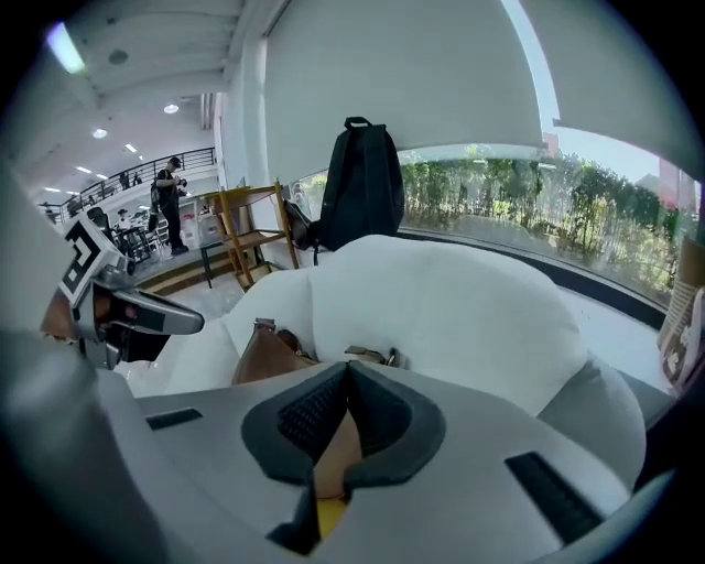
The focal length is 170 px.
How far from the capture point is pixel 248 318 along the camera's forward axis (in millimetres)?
337

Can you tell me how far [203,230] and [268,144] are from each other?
1.871 m

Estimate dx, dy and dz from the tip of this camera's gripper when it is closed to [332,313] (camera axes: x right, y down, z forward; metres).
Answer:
(-0.031, 0.014, 0.200)

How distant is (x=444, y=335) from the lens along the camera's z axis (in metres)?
0.196

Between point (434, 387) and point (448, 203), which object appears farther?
point (448, 203)

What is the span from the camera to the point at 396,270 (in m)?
0.258

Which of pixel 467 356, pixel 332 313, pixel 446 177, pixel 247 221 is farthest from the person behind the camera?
pixel 247 221

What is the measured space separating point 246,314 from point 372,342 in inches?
11.47

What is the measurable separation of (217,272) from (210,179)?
6.564 metres

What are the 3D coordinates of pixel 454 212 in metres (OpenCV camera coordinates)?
(0.459, -0.296, 0.653)

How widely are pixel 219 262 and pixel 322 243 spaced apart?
5.938 feet

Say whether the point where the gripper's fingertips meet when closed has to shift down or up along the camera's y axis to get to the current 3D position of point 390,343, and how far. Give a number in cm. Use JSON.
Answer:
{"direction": "down", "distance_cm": 4.5}

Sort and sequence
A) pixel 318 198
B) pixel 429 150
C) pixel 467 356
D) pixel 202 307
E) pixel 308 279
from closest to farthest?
pixel 467 356
pixel 308 279
pixel 429 150
pixel 318 198
pixel 202 307

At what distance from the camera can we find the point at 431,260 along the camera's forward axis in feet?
0.758

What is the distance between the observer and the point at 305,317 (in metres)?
0.334

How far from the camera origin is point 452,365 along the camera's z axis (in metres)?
0.180

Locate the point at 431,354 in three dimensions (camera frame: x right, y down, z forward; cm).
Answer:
(10.6, 10.3, 20.0)

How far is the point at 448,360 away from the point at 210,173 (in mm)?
8608

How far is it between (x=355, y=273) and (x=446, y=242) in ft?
1.388

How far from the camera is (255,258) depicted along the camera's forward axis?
5.346 feet

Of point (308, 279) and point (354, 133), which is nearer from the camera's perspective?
point (308, 279)

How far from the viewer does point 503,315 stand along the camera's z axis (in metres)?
0.152

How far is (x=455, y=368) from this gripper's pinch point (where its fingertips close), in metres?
0.167

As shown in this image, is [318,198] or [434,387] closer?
[434,387]

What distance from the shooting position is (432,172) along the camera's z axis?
0.606m

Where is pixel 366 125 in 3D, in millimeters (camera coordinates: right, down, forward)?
(49, -539, 464)

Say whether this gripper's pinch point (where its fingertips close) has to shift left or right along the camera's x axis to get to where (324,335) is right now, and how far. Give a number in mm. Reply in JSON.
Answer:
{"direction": "left", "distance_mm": 47}
